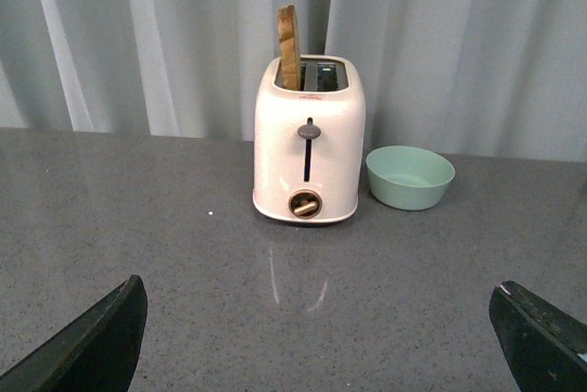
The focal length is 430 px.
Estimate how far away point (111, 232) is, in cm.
53.4
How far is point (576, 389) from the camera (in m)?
0.075
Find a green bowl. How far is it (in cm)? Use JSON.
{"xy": [422, 169], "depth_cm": 64.0}
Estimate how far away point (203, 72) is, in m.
0.728
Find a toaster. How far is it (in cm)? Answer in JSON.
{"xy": [309, 128], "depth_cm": 44.4}
